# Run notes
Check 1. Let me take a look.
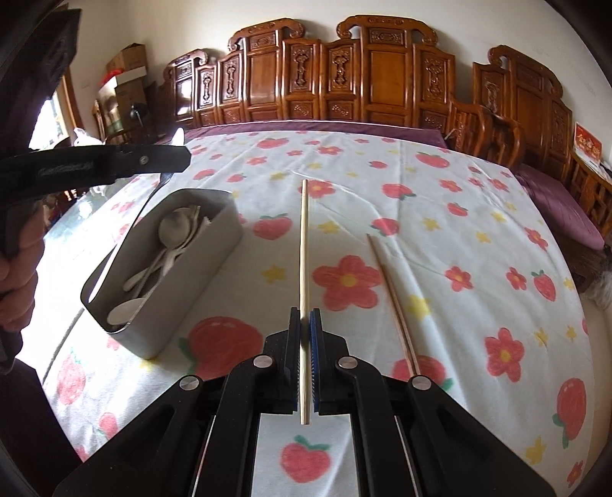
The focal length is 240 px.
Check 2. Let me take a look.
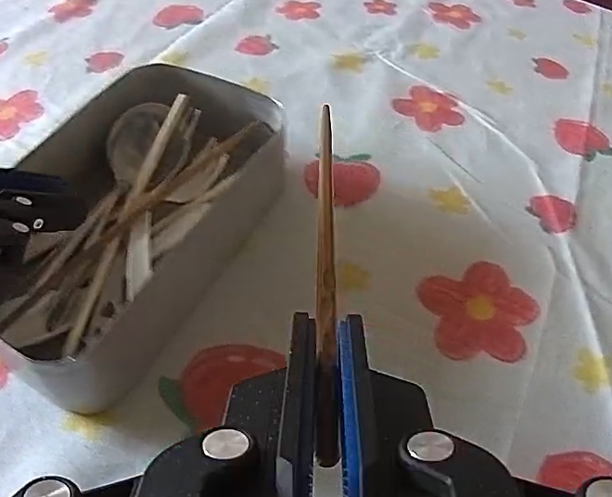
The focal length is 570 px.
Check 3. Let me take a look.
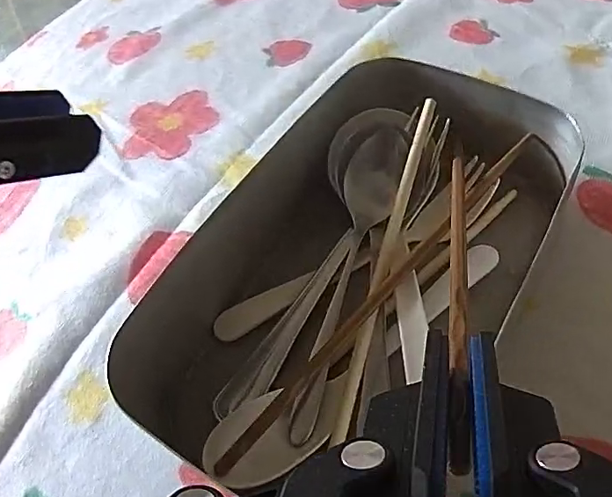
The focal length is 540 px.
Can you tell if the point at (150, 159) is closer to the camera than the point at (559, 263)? no
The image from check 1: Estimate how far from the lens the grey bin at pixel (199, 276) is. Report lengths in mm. about 225 mm
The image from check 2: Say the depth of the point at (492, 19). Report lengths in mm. about 531 mm
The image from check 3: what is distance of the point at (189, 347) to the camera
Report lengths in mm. about 230 mm
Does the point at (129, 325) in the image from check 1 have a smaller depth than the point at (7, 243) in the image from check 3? yes
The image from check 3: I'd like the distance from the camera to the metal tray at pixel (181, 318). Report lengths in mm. about 221 mm
